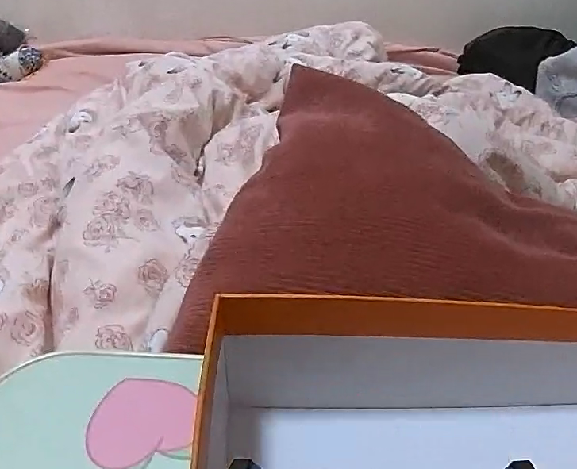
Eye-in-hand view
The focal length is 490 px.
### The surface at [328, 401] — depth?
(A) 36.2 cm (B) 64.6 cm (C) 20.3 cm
C

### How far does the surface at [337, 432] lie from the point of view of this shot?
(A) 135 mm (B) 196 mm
B

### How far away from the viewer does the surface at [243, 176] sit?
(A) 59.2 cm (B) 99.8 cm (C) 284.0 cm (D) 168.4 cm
A

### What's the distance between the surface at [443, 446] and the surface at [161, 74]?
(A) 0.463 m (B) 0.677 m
B

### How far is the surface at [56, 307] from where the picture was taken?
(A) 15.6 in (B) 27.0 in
A

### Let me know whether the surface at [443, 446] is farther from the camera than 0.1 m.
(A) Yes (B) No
A

